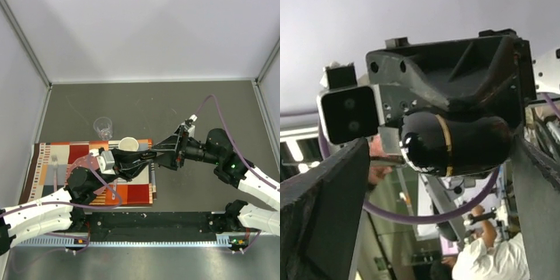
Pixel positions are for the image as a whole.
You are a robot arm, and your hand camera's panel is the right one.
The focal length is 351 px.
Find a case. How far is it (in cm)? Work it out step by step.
Pixel: (454, 141)
Opposite edges: (401, 141), (510, 149)
Size in the image = √((510 - 401)² + (149 - 141)²) = 109 px
Actual size ≈ 4.4 cm
Depth = focal length × actual size / size in the image = 351 × 4.4 / 109 = 14.2 cm
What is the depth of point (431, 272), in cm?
402.5
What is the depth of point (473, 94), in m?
0.148
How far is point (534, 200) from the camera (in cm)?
10.8
